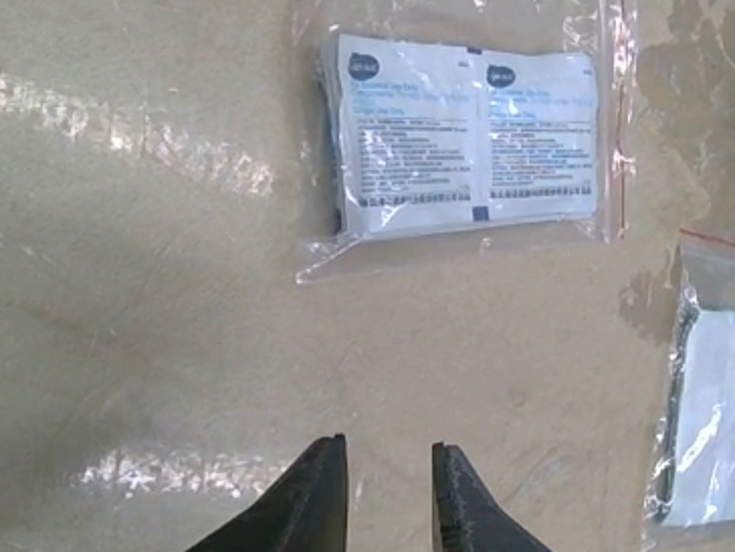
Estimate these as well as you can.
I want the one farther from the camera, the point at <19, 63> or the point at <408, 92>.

the point at <408, 92>

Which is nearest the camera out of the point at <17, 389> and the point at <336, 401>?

the point at <17, 389>

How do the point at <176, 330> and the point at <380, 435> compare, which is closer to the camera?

the point at <176, 330>

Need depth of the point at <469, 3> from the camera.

23.5 cm

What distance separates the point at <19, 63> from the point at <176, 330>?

6.8 cm

